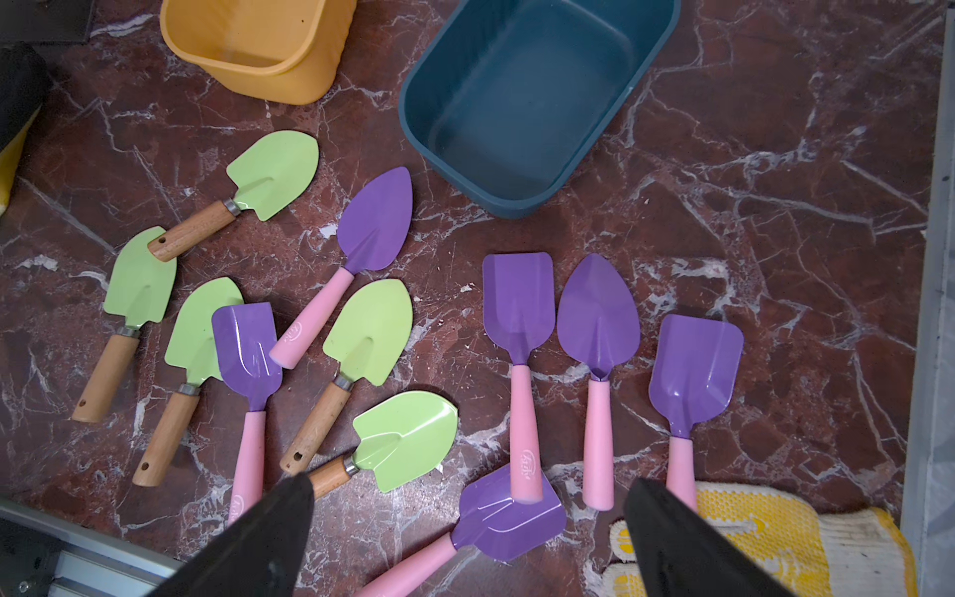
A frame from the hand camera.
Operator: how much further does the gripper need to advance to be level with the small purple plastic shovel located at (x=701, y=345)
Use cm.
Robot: 18.6 centimetres.
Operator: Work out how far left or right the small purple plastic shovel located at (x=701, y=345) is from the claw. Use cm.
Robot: Right 20.4 centimetres.
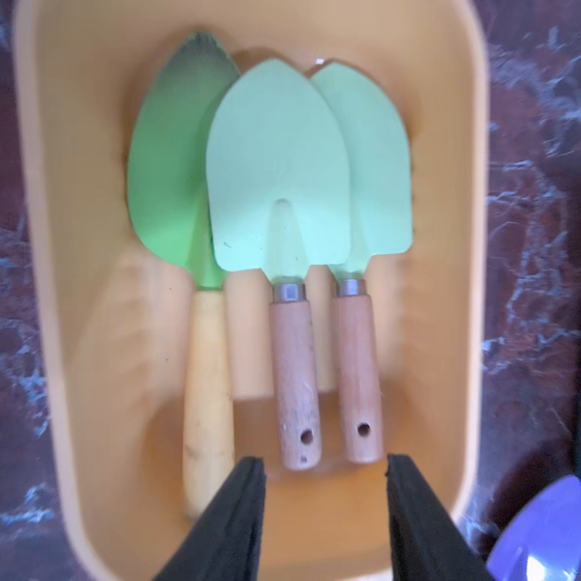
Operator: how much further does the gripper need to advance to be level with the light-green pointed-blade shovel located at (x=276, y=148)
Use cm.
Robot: 11.0 centimetres.
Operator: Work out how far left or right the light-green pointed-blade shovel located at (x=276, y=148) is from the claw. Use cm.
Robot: Left 2.4 centimetres.
